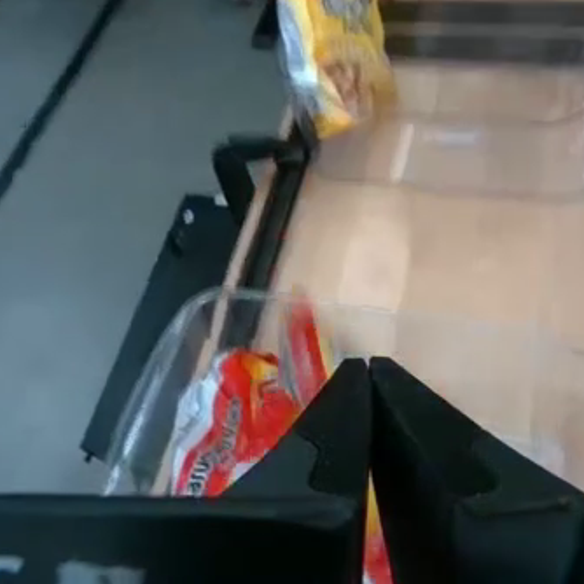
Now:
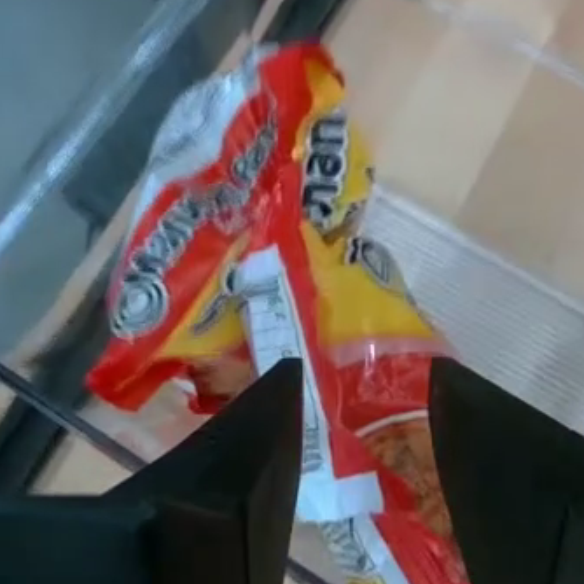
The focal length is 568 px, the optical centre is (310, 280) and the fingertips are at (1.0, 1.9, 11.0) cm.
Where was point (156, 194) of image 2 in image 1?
[183, 460]
